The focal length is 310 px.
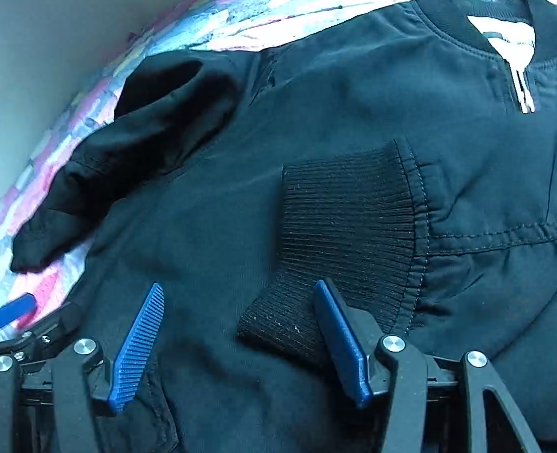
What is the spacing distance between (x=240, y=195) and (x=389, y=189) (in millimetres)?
86

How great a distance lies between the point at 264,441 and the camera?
0.10 metres

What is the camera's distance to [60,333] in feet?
0.61

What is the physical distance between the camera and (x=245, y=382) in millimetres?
124

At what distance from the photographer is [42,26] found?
64.5 cm

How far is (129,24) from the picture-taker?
922mm

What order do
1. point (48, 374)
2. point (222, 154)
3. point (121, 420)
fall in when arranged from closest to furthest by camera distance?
point (48, 374)
point (121, 420)
point (222, 154)

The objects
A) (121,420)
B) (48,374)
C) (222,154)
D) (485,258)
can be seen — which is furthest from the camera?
(222,154)

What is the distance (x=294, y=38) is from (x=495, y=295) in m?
0.30

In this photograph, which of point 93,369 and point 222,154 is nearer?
point 93,369

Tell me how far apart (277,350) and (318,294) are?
3.3 centimetres

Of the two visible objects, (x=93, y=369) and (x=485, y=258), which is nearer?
(x=93, y=369)

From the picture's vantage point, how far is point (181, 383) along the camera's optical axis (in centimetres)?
13.6

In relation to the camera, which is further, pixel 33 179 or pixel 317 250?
pixel 33 179

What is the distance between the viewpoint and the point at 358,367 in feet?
0.24

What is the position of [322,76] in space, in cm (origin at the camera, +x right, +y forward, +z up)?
(3.3, 19.6, 10.3)

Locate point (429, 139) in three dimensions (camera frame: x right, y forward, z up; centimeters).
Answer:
(7.9, 14.1, 4.3)

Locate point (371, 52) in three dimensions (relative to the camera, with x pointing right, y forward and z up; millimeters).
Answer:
(70, 186, 121)

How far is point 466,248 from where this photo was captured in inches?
4.38

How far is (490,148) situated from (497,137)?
0.01 meters

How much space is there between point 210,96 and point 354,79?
0.11m

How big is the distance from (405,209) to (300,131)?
0.09 meters

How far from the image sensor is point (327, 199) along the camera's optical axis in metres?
0.15
